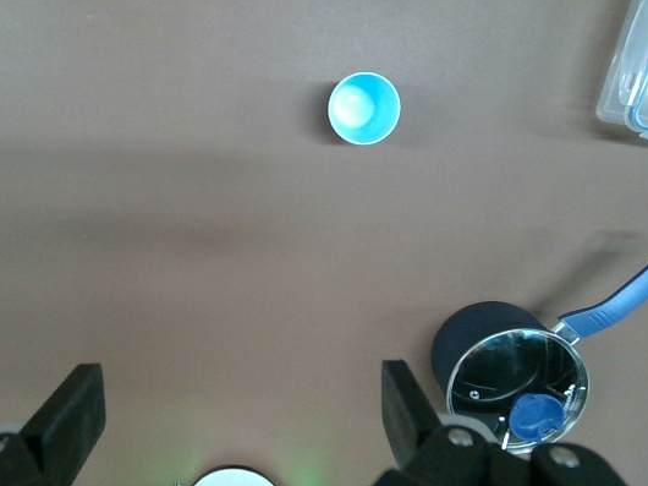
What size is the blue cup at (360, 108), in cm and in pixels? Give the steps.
Actual size ≈ 8.6 cm
Edge pixels: (328, 108), (400, 108)
Size in pixels = 400 - 328 = 72 px
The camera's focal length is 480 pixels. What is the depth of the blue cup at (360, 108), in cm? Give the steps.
Distance = focal length · actual size / size in pixels = 480 · 8.6 / 72 = 57.3 cm
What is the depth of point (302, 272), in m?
0.637
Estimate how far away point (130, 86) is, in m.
0.582
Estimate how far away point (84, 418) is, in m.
0.135
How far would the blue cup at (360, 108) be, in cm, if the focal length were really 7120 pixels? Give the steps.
Distance = focal length · actual size / size in pixels = 7120 · 8.6 / 72 = 850.4 cm
